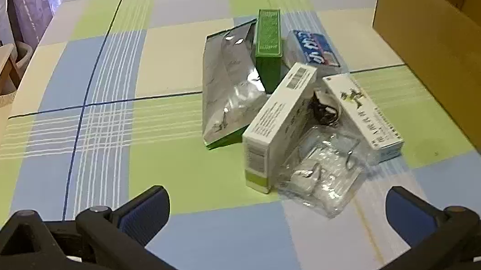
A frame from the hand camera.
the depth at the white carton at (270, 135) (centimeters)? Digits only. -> 28.2
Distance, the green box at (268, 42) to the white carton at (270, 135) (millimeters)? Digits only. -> 163
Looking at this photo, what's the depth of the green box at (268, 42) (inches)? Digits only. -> 16.1
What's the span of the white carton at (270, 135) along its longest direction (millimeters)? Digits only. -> 136
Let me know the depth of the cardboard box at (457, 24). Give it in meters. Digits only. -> 0.355
